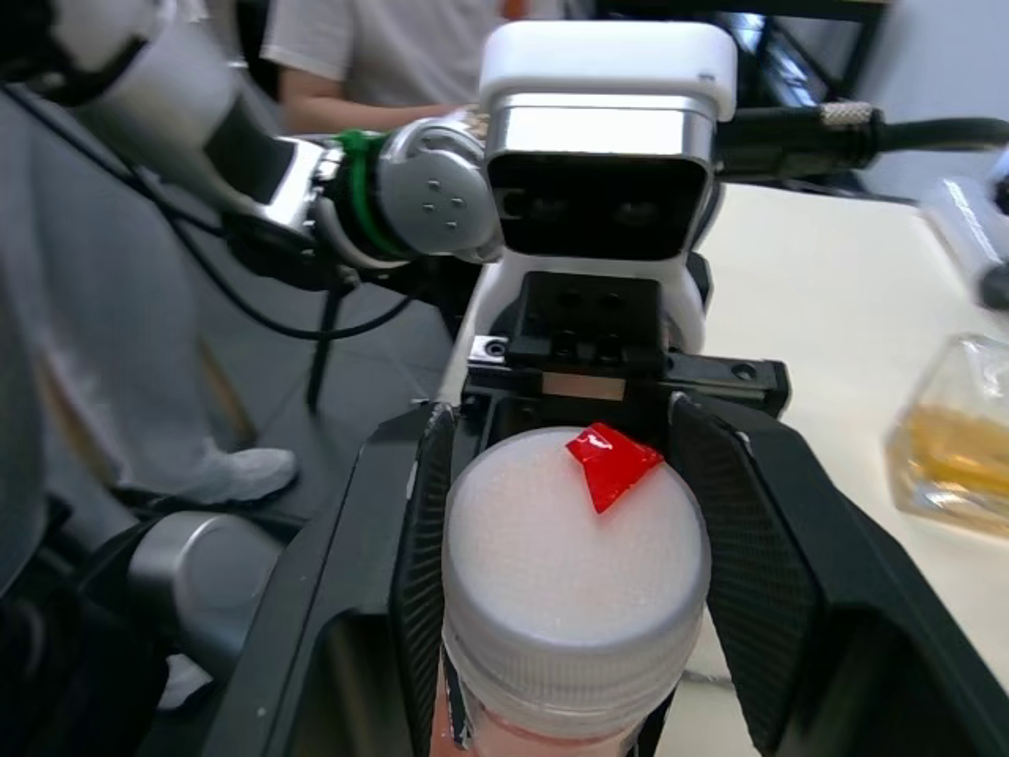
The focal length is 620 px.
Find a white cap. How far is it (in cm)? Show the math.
Location: (577, 551)
Opposite edges: (445, 592), (707, 592)
Span in pixels = 707 - 445 = 262 px
Actual span ≈ 3.4 cm
Distance = focal length · actual span / span in pixels = 620 · 3.4 / 262 = 8.0 cm
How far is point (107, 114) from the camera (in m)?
0.24
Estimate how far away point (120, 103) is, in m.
0.24
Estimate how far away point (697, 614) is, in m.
0.08
